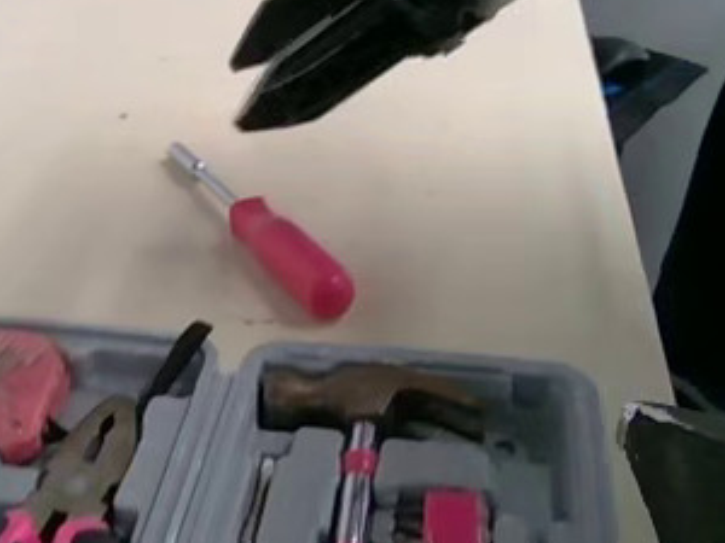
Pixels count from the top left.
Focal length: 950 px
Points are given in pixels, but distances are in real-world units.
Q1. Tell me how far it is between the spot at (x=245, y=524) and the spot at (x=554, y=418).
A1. 10.7 centimeters

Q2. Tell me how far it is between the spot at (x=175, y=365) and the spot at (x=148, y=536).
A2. 7.6 centimeters

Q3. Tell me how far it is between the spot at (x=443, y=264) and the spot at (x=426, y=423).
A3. 11.7 centimeters

